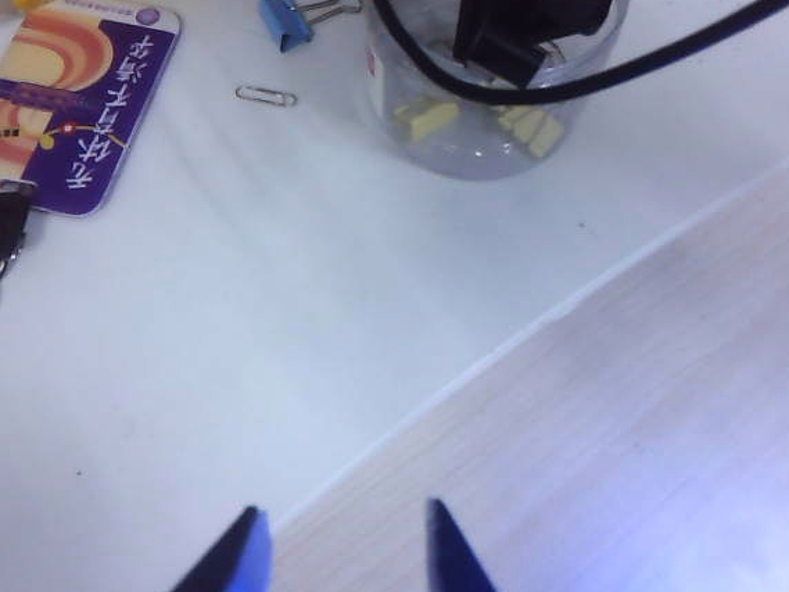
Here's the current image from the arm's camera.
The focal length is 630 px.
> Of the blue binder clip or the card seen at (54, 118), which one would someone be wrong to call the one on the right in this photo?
The card
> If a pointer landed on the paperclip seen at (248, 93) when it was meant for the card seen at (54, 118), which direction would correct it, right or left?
Left
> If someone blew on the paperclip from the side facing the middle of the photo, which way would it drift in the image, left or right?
Left
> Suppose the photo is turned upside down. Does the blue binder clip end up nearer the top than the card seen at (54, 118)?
No
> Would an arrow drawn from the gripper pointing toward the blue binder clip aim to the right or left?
Left
